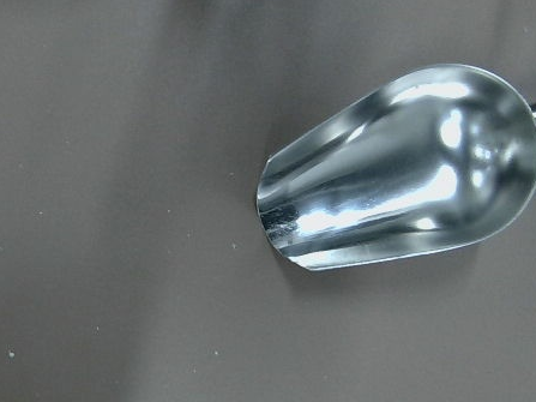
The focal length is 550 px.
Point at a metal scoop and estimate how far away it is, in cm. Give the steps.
Location: (425, 168)
Edges: (397, 79), (437, 251)
Size in the image = √((437 - 397)² + (251 - 79)²) = 177 px
Actual size ≈ 9.7 cm
Depth = focal length × actual size / size in the image = 550 × 9.7 / 177 = 30.1 cm
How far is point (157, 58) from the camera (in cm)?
33.5
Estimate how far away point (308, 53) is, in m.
0.339
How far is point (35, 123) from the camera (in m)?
0.330
